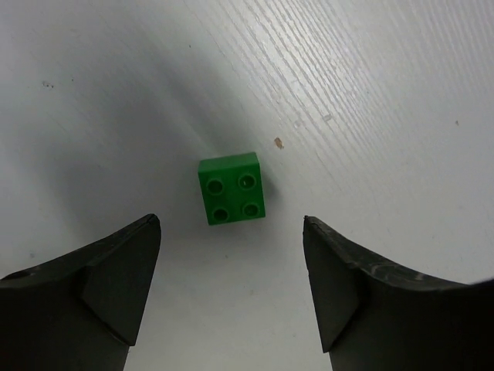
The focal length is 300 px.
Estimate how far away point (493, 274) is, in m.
0.21
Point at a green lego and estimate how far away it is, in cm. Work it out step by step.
Pixel: (230, 178)
Edges: (226, 156), (236, 220)
Size in pixels = sqrt((236 - 226)^2 + (220 - 156)^2) = 65 px
Real size: about 3.5 cm
Depth = focal length * real size / size in pixels = 300 * 3.5 / 65 = 16.2 cm
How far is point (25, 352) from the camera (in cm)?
6.2
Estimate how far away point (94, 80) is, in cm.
15.0
